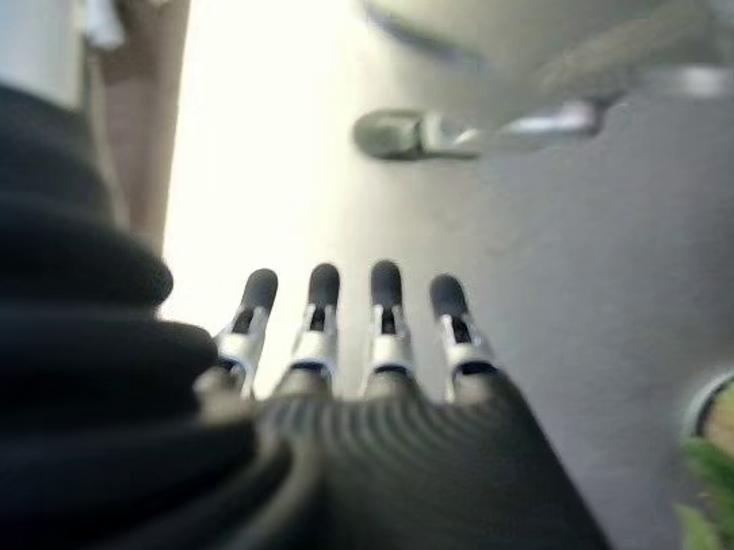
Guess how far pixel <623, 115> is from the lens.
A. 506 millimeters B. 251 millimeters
A
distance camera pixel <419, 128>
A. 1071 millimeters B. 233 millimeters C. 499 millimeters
C
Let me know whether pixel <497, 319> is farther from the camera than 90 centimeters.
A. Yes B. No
B
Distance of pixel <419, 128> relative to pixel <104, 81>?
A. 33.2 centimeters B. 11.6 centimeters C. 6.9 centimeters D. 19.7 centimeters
A
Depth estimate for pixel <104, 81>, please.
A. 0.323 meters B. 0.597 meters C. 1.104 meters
A
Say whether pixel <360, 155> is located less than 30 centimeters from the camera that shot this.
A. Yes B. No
B
